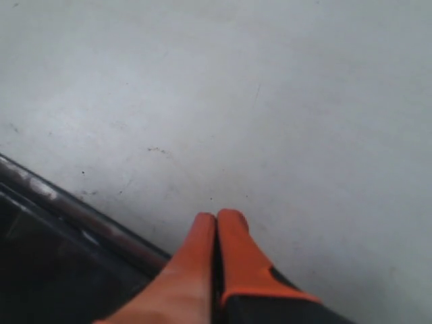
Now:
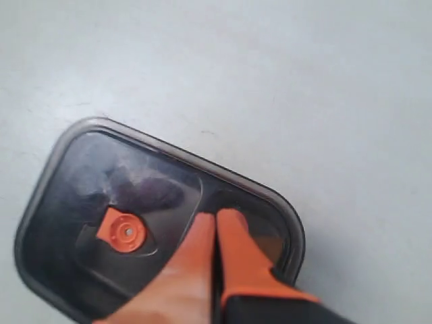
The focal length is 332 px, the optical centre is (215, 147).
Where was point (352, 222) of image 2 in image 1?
[402, 291]
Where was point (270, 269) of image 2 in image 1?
on the gripper
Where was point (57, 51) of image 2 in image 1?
out of view
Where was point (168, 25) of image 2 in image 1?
out of view
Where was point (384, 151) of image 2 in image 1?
out of view
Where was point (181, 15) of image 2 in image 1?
out of view
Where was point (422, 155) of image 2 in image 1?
out of view
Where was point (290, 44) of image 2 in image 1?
out of view
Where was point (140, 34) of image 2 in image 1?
out of view
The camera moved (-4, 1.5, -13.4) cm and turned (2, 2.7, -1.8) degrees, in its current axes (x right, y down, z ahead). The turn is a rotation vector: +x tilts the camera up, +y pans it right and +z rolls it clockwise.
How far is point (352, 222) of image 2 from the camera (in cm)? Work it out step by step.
Same point in image 1: (402, 291)
Lens distortion: small
Corrected for the turn = (402, 291) rotated by (-2, -2.7, 1.8) degrees = (380, 307)
Shift in y = 307 - 222 = 85 px
Pixels from centre = 307 - 147 = 160 px
Depth = (focal length × move down - pixels from centre × move ahead) / shift = (332 × 1.5 - 160 × (-13.4)) / 85 = (498 - (-2144)) / 85 = 2642 / 85 = 31.1 cm
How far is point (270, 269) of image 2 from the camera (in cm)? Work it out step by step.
Same point in image 1: it moves with the camera, so can't triangulate
Depth ≈ 7.9 cm
